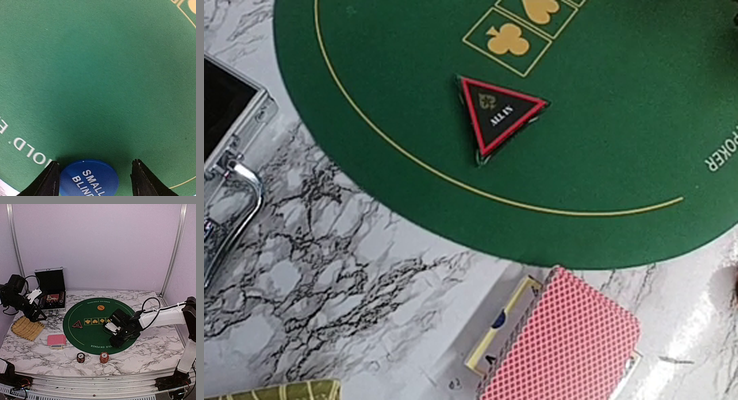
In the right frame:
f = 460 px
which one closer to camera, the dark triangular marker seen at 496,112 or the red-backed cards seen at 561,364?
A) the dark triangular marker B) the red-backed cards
B) the red-backed cards
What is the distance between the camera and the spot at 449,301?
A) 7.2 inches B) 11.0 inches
B) 11.0 inches
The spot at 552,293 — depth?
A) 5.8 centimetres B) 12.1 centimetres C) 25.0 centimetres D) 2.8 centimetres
C) 25.0 centimetres
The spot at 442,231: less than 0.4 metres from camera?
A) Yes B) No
A) Yes
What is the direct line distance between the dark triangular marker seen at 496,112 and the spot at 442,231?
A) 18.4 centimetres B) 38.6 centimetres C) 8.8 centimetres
C) 8.8 centimetres
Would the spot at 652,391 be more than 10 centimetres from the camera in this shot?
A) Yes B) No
A) Yes
